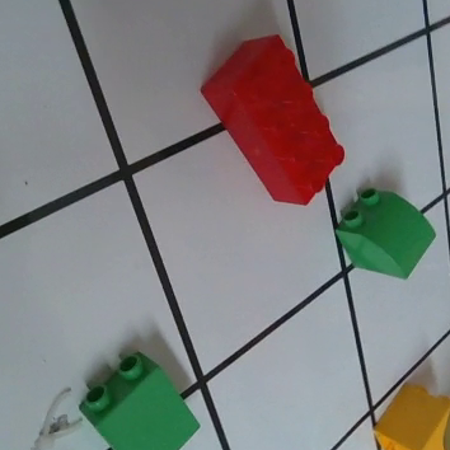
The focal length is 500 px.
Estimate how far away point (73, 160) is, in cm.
17.2
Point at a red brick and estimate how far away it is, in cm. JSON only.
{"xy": [272, 118], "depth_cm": 19.1}
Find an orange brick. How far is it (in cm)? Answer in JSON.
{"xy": [412, 432], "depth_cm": 29.6}
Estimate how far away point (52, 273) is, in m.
0.174
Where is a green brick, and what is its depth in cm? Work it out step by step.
Pixel: (384, 234)
Endpoints: (344, 208), (420, 260)
Apparent size = √((420 − 344)² + (260 − 208)²) = 92 px
Real size ≈ 4.5 cm
Depth = focal length × real size / apparent size = 500 × 4.5 / 92 = 24.5 cm
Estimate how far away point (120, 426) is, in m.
0.182
